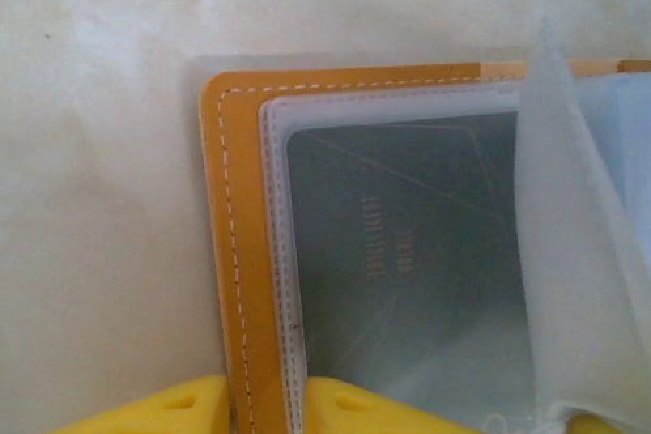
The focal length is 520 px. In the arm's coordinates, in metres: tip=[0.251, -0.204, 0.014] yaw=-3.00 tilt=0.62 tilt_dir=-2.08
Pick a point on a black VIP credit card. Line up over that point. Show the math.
Black VIP credit card: at (408, 266)
Spot straight below the gripper: (266, 402)
Gap right in the picture ≈ 0.028 m
Gap up in the picture ≈ 0.024 m
Picture right, in the arm's axes = (cos(yaw), sin(yaw)) = (cos(-3.00), sin(-3.00)) = (-0.990, -0.141)
Picture up, in the arm's axes = (-sin(yaw), cos(yaw)) = (0.141, -0.990)
Move = gap right × picture right + gap up × picture up = 0.028 × (-0.990, -0.141) + 0.024 × (0.141, -0.990) = (-0.024, -0.028) m
Goal = tip + move = (0.251, -0.204) + (-0.024, -0.028) = (0.227, -0.232) m
Distance to move = √((-0.024)² + (-0.028)²) = 0.037 m
Already lined up (within 0.02 m)? 0.037 ≥ 0.02, so no
